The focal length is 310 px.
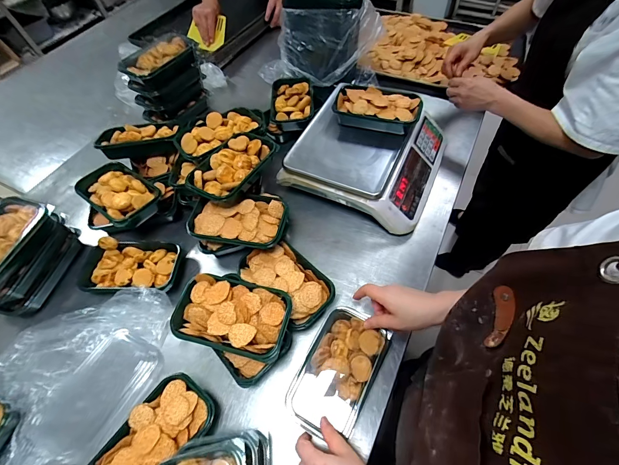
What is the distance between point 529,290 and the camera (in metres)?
0.285

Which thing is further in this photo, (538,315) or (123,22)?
(123,22)

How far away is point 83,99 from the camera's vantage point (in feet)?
3.626

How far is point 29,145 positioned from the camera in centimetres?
97.4

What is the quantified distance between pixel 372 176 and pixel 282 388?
426 millimetres

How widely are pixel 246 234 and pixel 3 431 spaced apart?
50.2cm

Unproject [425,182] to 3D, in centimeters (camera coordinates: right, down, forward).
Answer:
(26.8, -11.5, 69.3)

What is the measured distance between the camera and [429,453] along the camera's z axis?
0.308 m

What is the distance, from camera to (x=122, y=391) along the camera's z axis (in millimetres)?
574

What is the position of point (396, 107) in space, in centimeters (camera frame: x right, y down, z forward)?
(18.9, -27.1, 65.0)

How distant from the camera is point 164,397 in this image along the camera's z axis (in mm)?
515

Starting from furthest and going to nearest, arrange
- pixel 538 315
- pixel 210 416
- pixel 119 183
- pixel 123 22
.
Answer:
pixel 123 22
pixel 119 183
pixel 210 416
pixel 538 315

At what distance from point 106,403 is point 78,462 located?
0.263ft

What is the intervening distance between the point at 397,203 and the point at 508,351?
39.9cm

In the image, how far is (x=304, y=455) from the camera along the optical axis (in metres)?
0.423

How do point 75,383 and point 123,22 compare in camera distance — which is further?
point 123,22

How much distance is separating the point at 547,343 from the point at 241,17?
1750 mm

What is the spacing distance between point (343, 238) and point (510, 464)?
492 millimetres

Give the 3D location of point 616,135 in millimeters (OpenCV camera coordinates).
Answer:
(536, -170, 506)

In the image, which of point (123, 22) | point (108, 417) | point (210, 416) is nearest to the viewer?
point (210, 416)

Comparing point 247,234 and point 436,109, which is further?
point 436,109

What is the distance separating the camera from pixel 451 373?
0.340 meters

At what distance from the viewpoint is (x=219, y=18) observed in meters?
1.031
